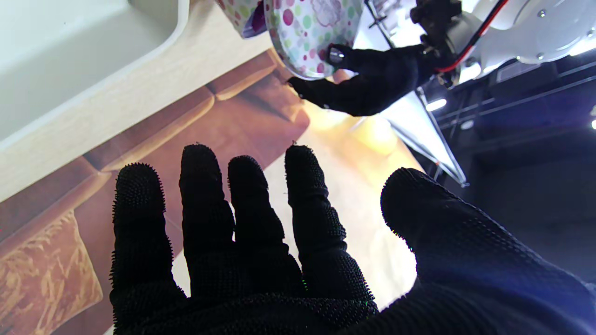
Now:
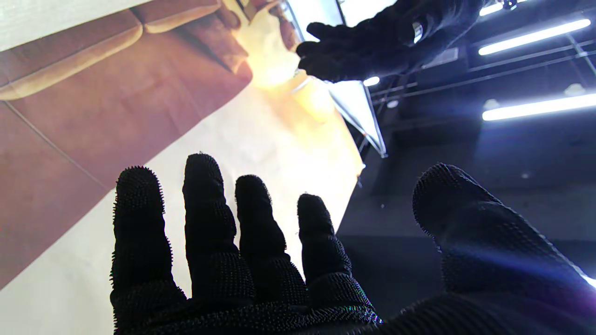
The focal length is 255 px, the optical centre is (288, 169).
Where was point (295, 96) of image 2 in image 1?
[354, 133]
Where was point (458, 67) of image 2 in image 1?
[545, 74]
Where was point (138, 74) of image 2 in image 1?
[213, 135]
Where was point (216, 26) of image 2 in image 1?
[273, 83]
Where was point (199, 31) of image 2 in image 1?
[260, 91]
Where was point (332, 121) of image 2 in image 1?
[396, 152]
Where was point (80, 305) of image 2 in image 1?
out of view
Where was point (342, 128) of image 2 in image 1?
[408, 158]
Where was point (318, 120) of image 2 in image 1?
[380, 154]
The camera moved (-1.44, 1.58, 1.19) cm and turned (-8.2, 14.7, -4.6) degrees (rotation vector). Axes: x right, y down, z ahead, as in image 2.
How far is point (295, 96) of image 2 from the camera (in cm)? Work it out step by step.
Match in image 1: (354, 133)
Lens distortion: small
With the camera's turn undone = (354, 133) rotated by (8.2, -14.7, 4.6) degrees = (292, 99)
Shift in x = 292 − 295 = -3 px, too small to triangulate
Depth ≈ 112.4 cm
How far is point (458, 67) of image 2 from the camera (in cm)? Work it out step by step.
Match in image 1: (545, 74)
Lens distortion: small
With the camera's turn undone = (545, 74) rotated by (8.2, -14.7, 4.6) degrees = (454, 69)
Shift in x = 454 − 458 = -4 px, too small to triangulate
Depth ≈ 309.7 cm
